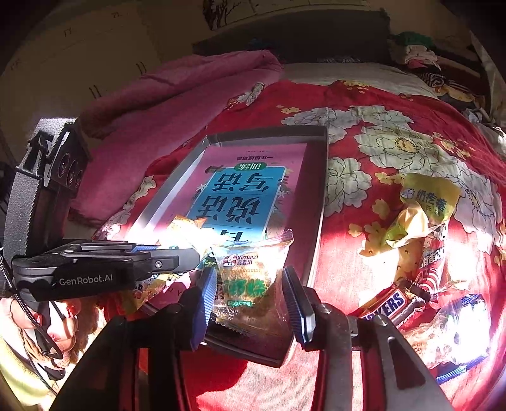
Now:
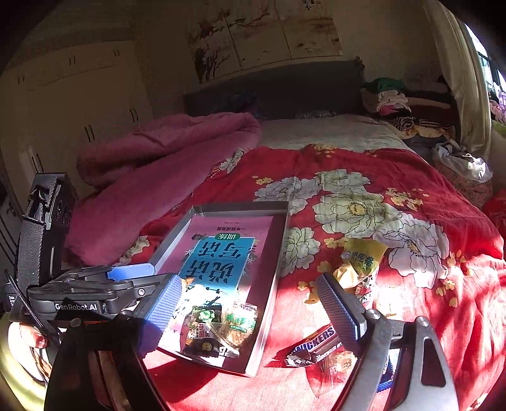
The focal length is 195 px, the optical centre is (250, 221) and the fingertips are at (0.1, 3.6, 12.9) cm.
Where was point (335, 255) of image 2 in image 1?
[392, 193]
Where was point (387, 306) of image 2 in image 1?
[457, 269]
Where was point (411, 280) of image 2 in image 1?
[474, 239]
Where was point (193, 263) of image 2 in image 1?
[205, 200]
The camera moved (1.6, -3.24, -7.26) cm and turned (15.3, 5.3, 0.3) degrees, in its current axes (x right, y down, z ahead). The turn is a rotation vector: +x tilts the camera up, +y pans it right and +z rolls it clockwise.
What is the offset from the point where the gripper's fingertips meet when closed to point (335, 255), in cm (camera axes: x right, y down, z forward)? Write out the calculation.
In image 1: (392, 193)
Lens distortion: too large to triangulate
Estimated depth ~ 25.6 cm
Right of the camera ~ 12.1 cm
Down from the camera ~ 4.9 cm
Offset = (right, down, depth) - fingertips = (12.1, 4.9, 25.6) - (0.1, 3.6, 12.9) = (12.0, 1.3, 12.7) cm
Between the fingers? no
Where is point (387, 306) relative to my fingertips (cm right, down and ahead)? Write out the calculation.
In image 1: (457, 269)
Lens distortion: too large to triangulate
Estimated depth ~ 16.4 cm
Right of the camera ~ 15.5 cm
Down from the camera ~ 9.6 cm
Offset = (right, down, depth) - fingertips = (15.5, 9.6, 16.4) - (0.1, 3.6, 12.9) = (15.4, 6.0, 3.5) cm
Between the fingers? no
